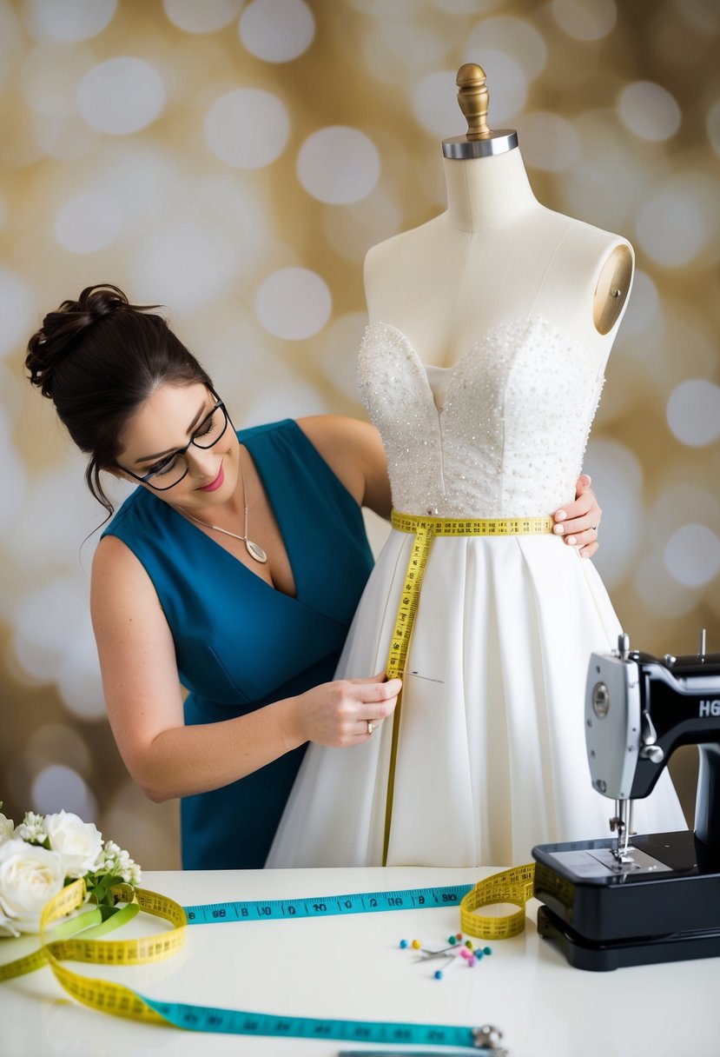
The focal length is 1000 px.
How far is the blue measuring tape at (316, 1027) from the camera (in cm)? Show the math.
Opposite edges: (149, 1007), (491, 1038)
Real size ≈ 37.2 cm
Apparent size = √((491 − 149)² + (1038 − 1007)²) = 343 px
Depth = focal length × real size ÷ apparent size = 1000 × 37.2 ÷ 343 = 108.5 cm
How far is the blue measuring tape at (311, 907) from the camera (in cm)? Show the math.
Opposite edges: (187, 916), (464, 896)
Real size ≈ 37.9 cm
Apparent size = √((464 − 187)² + (916 − 896)²) = 278 px
Depth = focal length × real size ÷ apparent size = 1000 × 37.9 ÷ 278 = 136.3 cm
